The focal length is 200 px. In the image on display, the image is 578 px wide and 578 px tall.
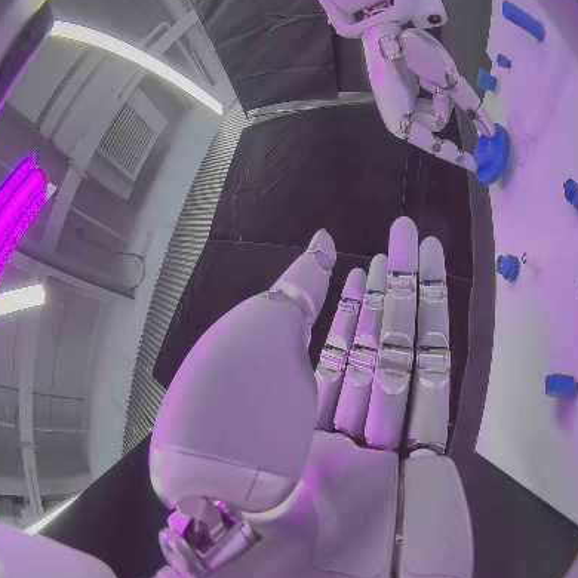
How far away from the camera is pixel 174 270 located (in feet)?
4.109

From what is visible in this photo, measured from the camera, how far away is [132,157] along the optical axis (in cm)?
145.6

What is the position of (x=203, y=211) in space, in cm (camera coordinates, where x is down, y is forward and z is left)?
(-42.9, 125.3, 57.2)

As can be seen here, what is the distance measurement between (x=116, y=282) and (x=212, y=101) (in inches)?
60.90

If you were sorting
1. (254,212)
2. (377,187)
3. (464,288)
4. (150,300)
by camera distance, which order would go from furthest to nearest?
(150,300) > (254,212) > (377,187) > (464,288)

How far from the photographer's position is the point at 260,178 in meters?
1.070

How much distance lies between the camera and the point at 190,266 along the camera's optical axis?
1.173 meters

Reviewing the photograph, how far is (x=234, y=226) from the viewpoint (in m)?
1.064

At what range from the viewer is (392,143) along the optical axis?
2.551ft

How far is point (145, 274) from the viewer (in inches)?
55.24

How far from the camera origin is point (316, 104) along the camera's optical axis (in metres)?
1.056

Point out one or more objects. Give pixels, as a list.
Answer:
- gear (491, 154)

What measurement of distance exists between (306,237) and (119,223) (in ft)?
6.125

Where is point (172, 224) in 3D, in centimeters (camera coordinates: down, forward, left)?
(-42.7, 141.8, 92.1)

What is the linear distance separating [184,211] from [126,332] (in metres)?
0.963

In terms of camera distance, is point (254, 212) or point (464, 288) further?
point (254, 212)

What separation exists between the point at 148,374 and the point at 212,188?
1119 millimetres

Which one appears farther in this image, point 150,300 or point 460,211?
point 150,300
